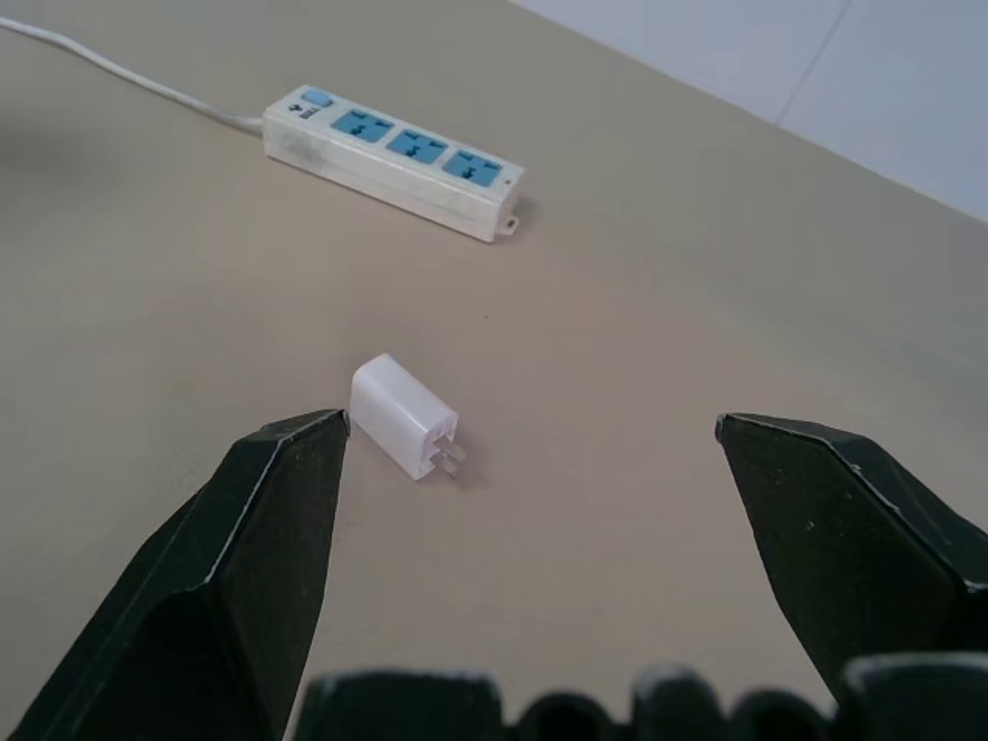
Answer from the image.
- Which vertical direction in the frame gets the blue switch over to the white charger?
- Down
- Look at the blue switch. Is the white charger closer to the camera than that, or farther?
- Closer
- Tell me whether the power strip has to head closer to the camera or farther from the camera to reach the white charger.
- Closer
